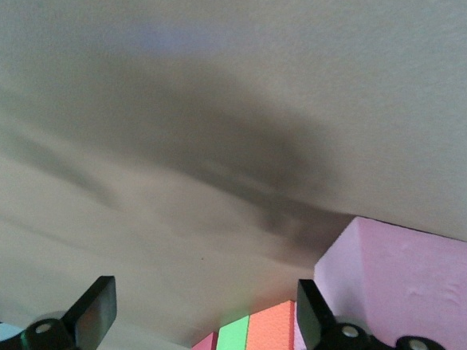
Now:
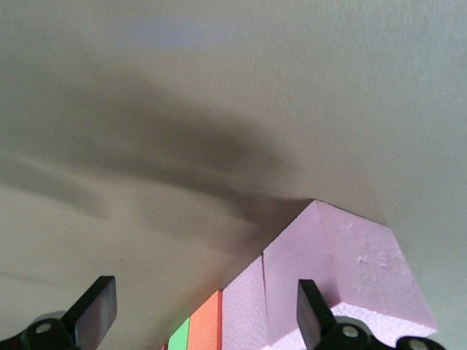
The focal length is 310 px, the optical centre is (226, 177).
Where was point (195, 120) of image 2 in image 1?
[347, 148]
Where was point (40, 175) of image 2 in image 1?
[149, 173]
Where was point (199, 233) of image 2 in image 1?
[296, 250]
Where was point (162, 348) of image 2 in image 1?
[210, 334]
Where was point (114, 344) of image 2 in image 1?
[163, 322]
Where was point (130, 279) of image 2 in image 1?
[203, 276]
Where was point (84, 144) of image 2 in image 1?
[209, 153]
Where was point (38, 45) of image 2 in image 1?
[198, 46]
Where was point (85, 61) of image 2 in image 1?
[246, 71]
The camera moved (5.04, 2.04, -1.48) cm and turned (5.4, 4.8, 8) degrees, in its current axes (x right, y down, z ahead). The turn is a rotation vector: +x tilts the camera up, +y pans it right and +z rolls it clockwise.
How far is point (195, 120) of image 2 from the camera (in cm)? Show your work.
Match in image 1: (347, 148)
Lens distortion: small
With the camera's turn undone = (347, 148) rotated by (-5.4, -4.8, -8) degrees = (314, 163)
Shift in x = 314 - 195 = 119 px
Pixels from centre = 314 - 226 = 88 px
Depth = (focal length * move right - pixels from centre * move ahead) / shift = (310 * 5.04 - 88 * (-1.48)) / 119 = (1562.4 - (-130.24)) / 119 = 1692.64 / 119 = 14.2 cm
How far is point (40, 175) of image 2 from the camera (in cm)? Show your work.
Match in image 1: (149, 173)
Lens distortion: small
With the camera's turn undone = (149, 173) rotated by (-5.4, -4.8, -8) degrees = (123, 215)
Shift in x = 123 - 40 = 83 px
Pixels from centre = 123 - 226 = -103 px
Depth = (focal length * move right - pixels from centre * move ahead) / shift = (310 * 5.04 - (-103) * (-1.48)) / 83 = (1562.4 - 152.44) / 83 = 1409.96 / 83 = 17.0 cm
